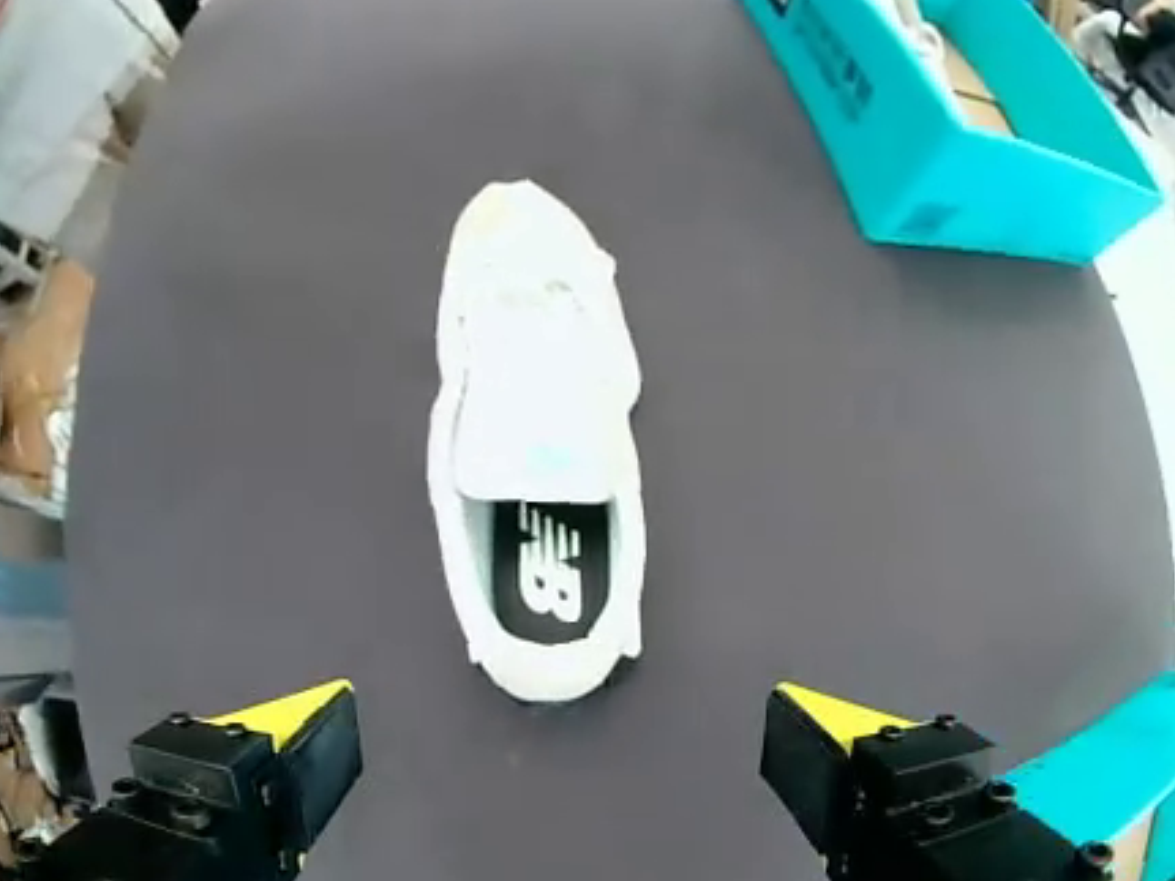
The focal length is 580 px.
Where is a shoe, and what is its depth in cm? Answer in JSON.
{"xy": [535, 440], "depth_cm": 23.5}
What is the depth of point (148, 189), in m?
0.382
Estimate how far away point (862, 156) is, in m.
0.332
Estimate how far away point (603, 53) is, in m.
0.399
